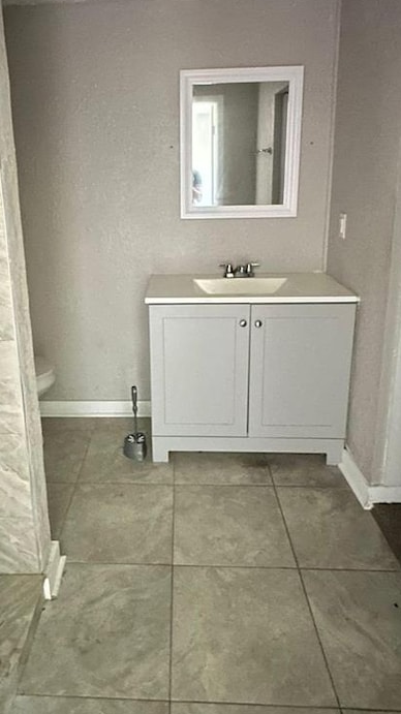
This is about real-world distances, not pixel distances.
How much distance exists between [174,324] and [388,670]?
133 cm

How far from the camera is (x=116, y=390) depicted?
2.73 meters

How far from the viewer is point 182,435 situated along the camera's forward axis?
2292 millimetres

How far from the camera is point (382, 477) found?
6.89ft

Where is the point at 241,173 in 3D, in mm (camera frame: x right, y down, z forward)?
(213, -984, 2309)

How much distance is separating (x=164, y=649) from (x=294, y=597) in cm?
47

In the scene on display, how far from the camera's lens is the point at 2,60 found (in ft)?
3.71

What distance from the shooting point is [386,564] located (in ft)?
6.13

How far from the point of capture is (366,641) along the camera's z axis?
1.59m

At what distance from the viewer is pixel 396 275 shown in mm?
1776

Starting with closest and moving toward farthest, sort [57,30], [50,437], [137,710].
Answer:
1. [137,710]
2. [57,30]
3. [50,437]

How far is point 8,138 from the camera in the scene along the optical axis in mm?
1197

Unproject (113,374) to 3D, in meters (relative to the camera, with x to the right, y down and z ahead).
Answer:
(-0.53, 0.08, 2.69)

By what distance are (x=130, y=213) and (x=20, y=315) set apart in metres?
1.25

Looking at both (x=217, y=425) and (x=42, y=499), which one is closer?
(x=42, y=499)

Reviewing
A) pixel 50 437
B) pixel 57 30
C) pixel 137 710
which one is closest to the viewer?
pixel 137 710

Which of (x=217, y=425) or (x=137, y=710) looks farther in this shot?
(x=217, y=425)

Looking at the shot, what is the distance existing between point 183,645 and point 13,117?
2.40 meters

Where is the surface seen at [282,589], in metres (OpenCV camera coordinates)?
(0.26, 0.77, 1.74)

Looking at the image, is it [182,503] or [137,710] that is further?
[182,503]

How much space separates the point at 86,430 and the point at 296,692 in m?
1.59

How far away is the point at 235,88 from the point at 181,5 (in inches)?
18.7

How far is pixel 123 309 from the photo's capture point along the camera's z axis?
2553 millimetres
